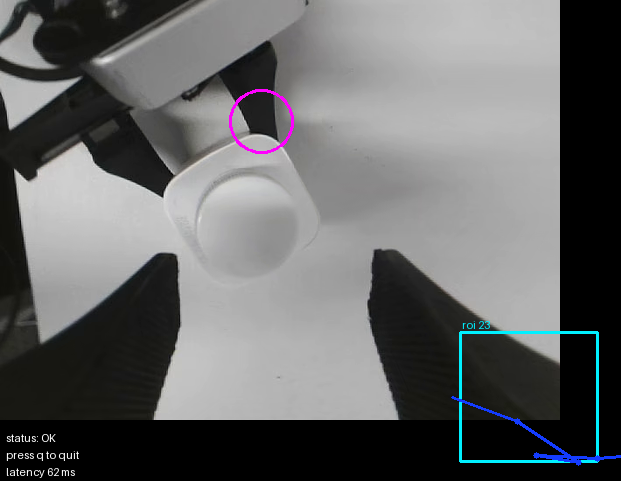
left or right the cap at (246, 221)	left
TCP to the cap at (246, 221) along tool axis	40 mm
